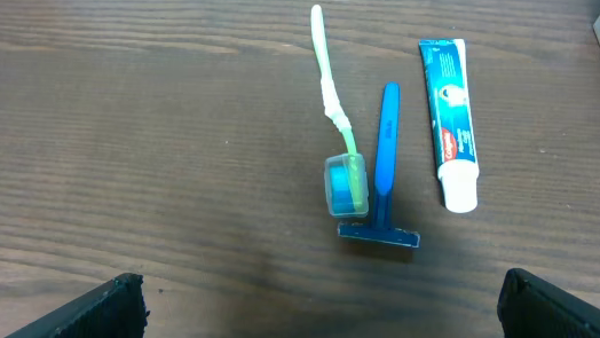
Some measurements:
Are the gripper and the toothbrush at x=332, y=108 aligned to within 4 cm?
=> yes
